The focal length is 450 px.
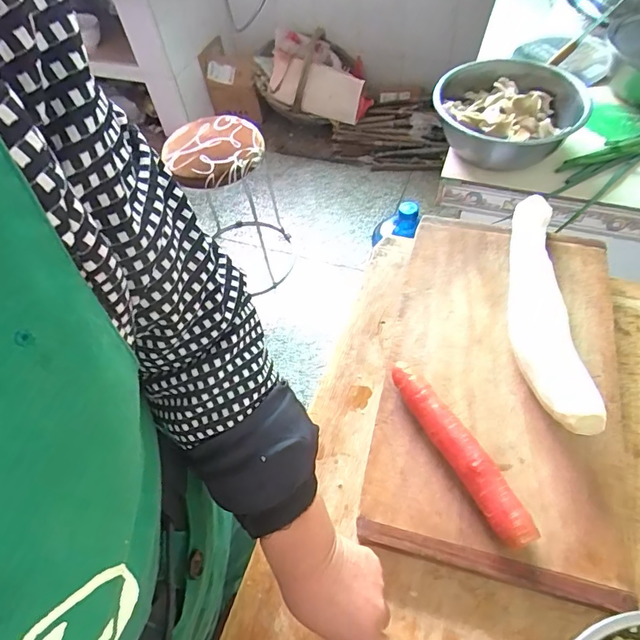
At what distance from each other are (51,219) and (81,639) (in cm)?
15.5

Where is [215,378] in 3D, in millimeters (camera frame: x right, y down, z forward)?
(-69, 38, 299)

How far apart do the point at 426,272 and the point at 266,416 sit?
0.338 m

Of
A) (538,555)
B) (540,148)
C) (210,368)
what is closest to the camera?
(210,368)

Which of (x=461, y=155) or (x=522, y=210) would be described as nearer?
(x=522, y=210)

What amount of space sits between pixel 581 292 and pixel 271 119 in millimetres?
1950

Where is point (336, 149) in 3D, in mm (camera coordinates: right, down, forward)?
(74, -766, 2031)

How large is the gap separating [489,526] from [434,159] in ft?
5.522

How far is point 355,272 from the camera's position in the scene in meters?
1.648

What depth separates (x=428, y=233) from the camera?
61.3 centimetres

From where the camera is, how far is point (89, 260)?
16.4 cm

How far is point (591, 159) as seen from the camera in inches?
33.96

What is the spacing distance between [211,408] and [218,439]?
0.075 ft

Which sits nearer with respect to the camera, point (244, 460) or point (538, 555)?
point (244, 460)

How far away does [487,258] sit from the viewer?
1.927 feet

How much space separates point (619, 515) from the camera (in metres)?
0.422

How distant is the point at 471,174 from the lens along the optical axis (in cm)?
89.0

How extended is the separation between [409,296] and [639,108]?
79.5 cm

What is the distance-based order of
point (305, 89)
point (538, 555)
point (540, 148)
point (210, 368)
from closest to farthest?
point (210, 368) < point (538, 555) < point (540, 148) < point (305, 89)

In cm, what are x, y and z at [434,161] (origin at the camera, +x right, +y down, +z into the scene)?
(46.6, -64.2, 183.8)

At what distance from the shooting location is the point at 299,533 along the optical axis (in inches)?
13.28

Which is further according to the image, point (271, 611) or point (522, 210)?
point (522, 210)

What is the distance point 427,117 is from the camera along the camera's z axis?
180.3 centimetres
